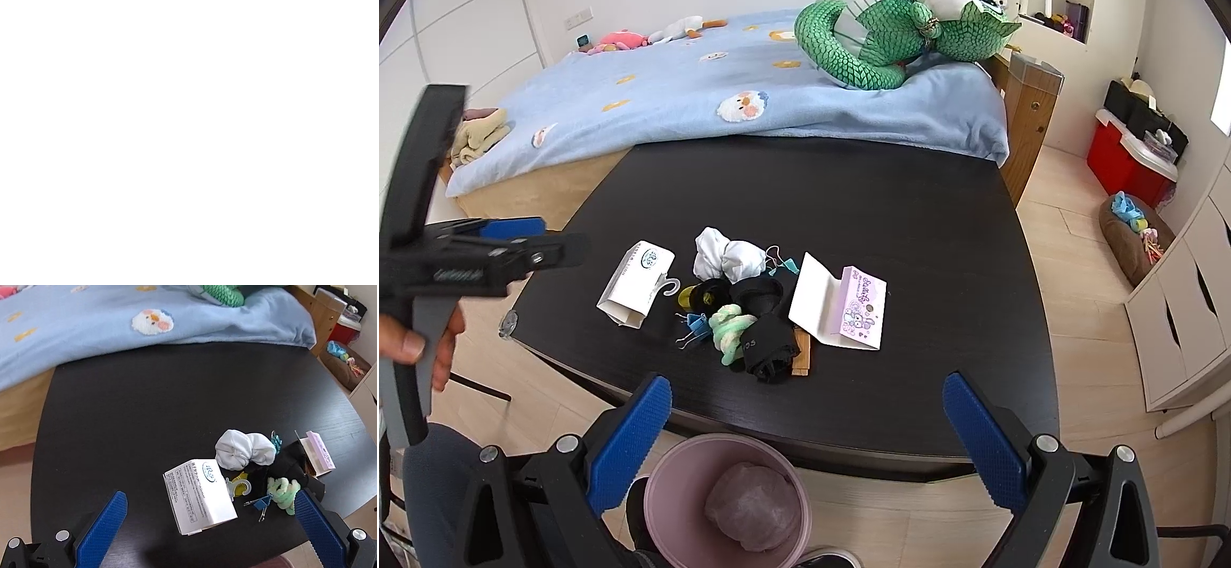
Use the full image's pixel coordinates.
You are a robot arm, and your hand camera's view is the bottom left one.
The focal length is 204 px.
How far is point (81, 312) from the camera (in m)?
0.354
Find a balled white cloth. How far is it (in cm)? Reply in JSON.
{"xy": [244, 449], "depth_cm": 22.7}
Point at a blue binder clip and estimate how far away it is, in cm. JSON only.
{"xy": [262, 504], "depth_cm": 21.0}
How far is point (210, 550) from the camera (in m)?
0.191
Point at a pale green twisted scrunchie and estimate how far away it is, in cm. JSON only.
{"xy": [283, 491], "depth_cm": 21.0}
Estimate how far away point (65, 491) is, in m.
0.192
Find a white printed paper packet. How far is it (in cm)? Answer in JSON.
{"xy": [201, 498], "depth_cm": 17.4}
